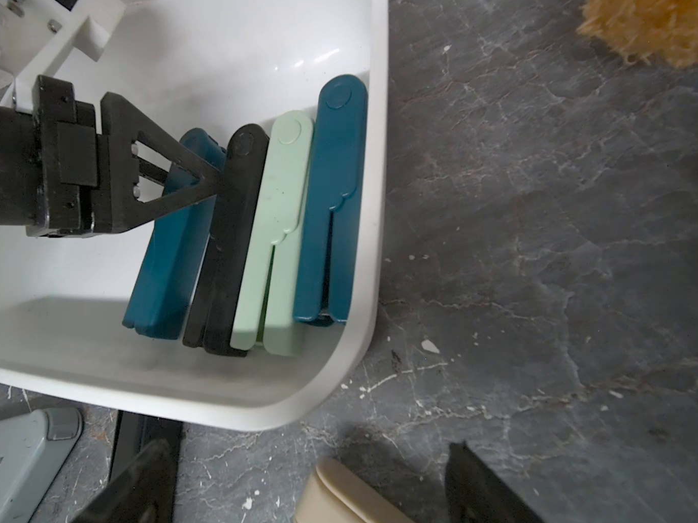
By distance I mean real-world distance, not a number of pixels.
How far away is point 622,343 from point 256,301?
0.17 metres

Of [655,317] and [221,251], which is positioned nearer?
[655,317]

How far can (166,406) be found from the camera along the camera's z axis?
13.7 centimetres

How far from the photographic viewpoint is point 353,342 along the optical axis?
0.401ft

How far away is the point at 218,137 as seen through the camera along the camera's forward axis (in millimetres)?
266

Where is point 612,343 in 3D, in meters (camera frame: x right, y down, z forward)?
(0.114, 0.034, 0.163)

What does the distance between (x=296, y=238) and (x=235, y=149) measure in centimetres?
7.7

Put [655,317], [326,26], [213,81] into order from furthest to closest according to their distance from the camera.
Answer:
[213,81] → [326,26] → [655,317]

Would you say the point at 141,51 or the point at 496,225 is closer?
the point at 496,225

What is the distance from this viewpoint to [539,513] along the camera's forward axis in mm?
154

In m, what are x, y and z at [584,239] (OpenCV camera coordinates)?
(0.111, -0.010, 0.177)

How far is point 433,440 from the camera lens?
17.1cm

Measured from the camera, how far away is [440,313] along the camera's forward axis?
0.614 feet

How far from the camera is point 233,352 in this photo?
19.2 cm

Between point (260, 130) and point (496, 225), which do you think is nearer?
point (496, 225)

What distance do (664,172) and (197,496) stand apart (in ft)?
0.96

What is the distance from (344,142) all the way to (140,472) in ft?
0.56

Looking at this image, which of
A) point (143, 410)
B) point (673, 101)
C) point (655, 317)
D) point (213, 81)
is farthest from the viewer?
point (213, 81)

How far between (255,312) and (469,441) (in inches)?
4.82

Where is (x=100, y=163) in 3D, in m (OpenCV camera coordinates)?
(-0.120, -0.044, 0.152)

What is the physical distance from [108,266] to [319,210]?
0.20m

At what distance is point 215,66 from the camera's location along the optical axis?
257mm

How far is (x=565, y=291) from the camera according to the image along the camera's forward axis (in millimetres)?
174
